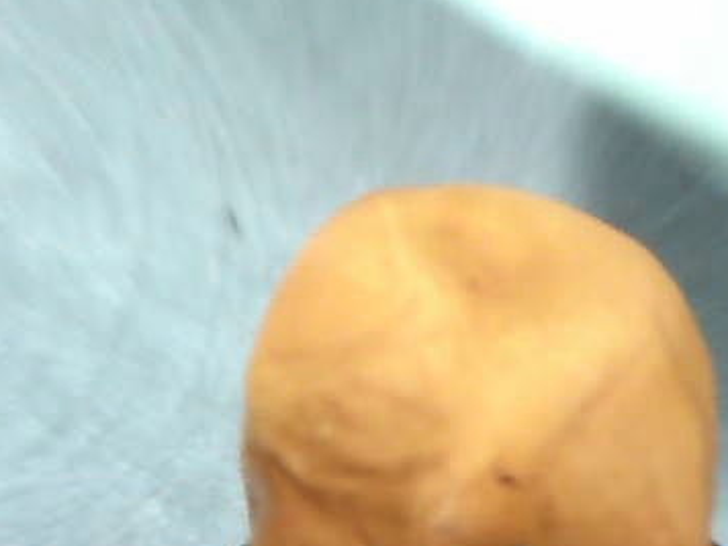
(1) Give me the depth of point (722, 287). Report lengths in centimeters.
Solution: Approximately 17.0 centimeters.
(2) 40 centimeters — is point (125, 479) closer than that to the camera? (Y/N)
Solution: Y.
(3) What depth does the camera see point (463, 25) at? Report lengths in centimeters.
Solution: It's roughly 17.3 centimeters from the lens.
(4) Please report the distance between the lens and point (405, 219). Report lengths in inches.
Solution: 3.9 inches from the camera.
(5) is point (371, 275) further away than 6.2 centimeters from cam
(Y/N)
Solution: Y.
